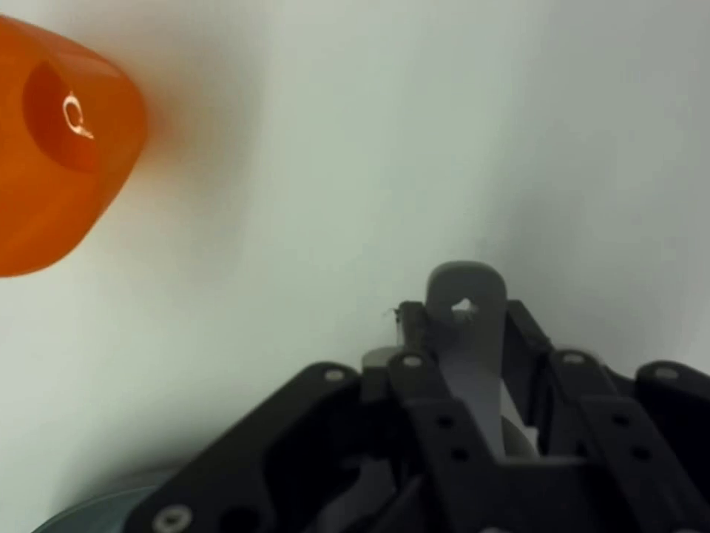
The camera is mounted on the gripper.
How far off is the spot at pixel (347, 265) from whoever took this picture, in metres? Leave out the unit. 0.262
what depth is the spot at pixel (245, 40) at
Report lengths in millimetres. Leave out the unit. 221
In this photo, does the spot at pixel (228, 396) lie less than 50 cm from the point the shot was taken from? yep
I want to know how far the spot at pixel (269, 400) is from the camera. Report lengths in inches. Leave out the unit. 4.4
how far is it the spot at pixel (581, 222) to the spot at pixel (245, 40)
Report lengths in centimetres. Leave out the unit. 17.1
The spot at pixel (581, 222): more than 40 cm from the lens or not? nope
